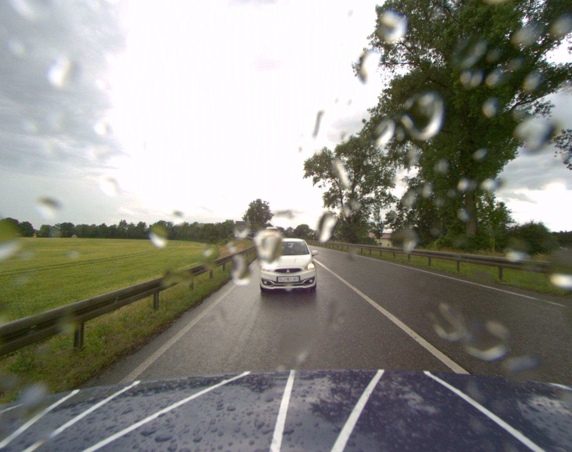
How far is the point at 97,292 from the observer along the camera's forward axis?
45.7 feet

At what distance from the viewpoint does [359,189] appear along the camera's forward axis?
52655 millimetres

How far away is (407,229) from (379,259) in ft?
113

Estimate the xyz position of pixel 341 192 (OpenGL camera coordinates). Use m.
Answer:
(11.65, 6.97, -53.97)

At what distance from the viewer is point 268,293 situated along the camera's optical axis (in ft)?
22.3

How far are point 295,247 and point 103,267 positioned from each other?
25.8m

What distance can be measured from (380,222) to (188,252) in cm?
4031

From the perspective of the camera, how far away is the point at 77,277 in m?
19.9

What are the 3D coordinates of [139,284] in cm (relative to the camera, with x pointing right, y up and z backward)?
(-894, -358, -1612)

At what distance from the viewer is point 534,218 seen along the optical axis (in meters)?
37.6

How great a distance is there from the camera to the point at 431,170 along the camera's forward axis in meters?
24.5

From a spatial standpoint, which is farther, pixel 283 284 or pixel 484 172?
pixel 484 172

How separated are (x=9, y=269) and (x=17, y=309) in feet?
62.1

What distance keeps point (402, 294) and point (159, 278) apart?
17085 mm

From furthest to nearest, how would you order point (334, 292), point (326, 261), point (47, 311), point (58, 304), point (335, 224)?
1. point (335, 224)
2. point (326, 261)
3. point (58, 304)
4. point (47, 311)
5. point (334, 292)

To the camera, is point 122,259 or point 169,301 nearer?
point 169,301

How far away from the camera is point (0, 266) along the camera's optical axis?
25797mm

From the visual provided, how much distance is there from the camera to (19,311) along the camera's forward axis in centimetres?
1040

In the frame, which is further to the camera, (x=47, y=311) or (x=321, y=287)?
(x=47, y=311)

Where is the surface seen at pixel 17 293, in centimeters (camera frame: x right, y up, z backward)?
(-1409, -359, -1403)

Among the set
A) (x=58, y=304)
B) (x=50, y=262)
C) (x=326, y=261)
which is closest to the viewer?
(x=58, y=304)

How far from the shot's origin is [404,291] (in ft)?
24.1

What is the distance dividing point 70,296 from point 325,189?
4696 centimetres
